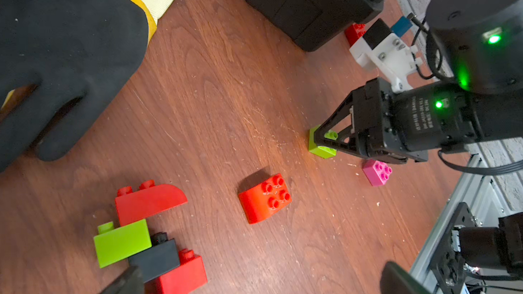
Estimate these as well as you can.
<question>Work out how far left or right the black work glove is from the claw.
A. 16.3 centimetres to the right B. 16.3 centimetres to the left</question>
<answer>B.</answer>
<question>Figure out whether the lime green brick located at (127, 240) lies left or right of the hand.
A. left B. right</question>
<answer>A.</answer>
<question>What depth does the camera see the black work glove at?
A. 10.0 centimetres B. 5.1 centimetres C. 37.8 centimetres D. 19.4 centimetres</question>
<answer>D.</answer>
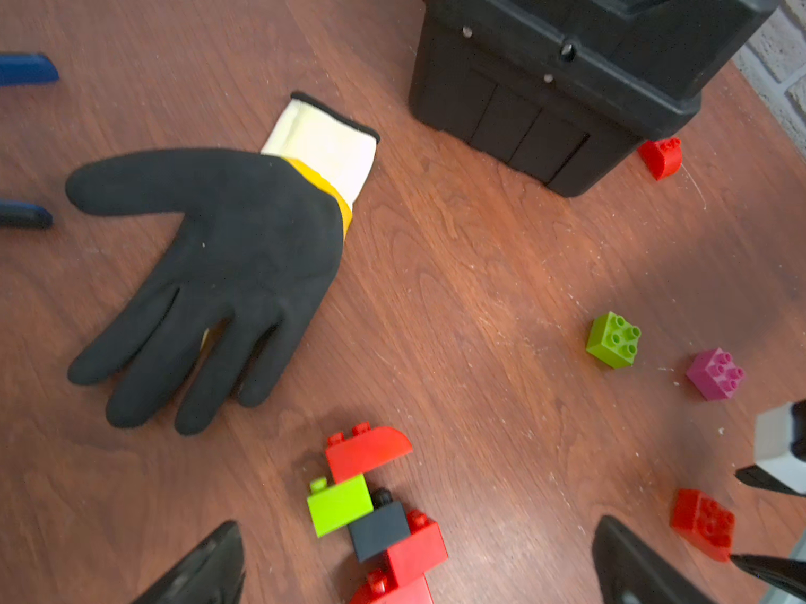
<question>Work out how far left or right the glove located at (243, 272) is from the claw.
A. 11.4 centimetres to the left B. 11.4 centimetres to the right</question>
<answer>A.</answer>
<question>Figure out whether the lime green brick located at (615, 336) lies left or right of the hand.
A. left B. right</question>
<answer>B.</answer>
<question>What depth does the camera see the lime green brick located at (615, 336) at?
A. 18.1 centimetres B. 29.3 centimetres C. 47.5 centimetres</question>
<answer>B.</answer>
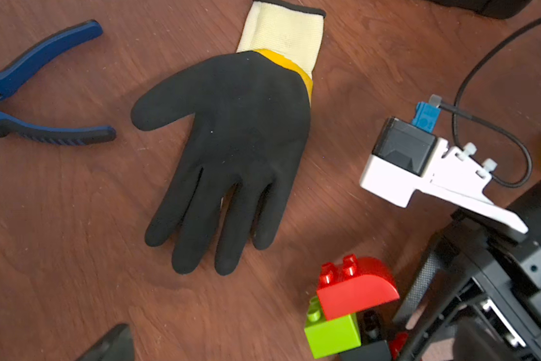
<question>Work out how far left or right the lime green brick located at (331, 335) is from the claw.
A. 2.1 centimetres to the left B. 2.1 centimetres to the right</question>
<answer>B.</answer>
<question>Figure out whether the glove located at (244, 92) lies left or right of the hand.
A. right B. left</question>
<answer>B.</answer>
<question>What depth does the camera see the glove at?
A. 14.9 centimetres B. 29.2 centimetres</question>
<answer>B.</answer>
